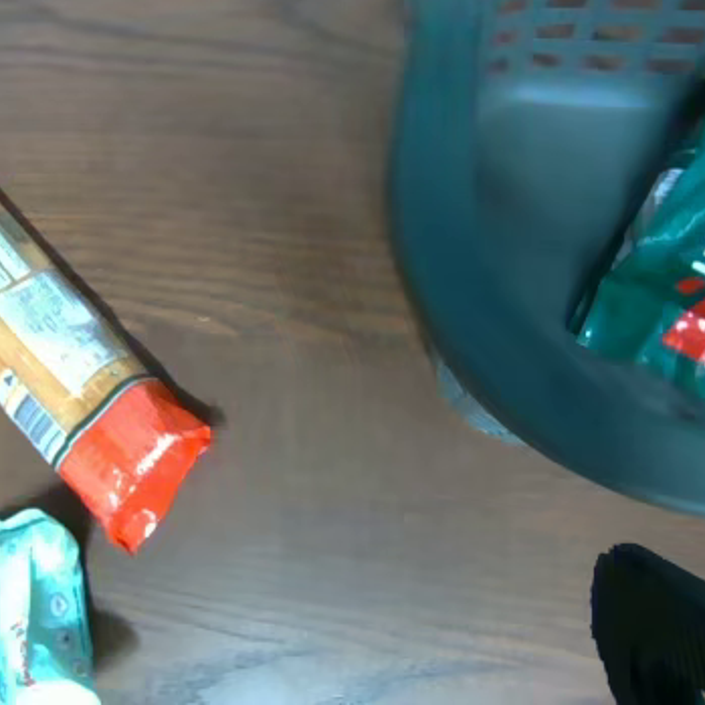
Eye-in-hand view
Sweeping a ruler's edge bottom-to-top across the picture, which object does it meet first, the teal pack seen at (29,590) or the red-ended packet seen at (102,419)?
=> the teal pack
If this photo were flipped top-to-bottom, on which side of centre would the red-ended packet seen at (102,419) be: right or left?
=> left
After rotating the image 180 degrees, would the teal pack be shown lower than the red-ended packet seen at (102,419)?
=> no
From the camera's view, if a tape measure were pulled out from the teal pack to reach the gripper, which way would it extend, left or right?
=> right
